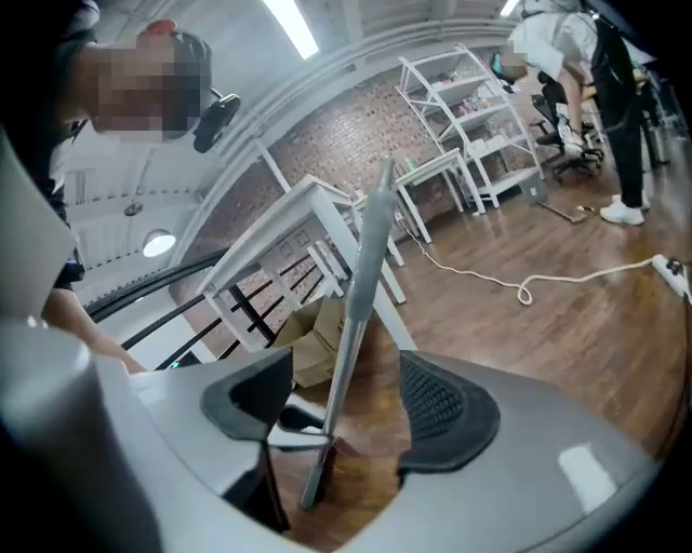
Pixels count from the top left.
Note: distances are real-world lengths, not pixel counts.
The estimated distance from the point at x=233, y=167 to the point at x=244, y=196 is 1.6 feet.
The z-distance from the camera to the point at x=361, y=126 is 5.7 feet.
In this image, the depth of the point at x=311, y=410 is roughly 2.0 feet.
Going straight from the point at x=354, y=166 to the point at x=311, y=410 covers 8.0 feet.
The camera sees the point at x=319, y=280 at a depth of 7.0 feet.
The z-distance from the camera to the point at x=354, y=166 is 6.4 feet.
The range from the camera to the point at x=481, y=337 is 1.6 feet.
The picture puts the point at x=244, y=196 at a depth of 7.4 feet.
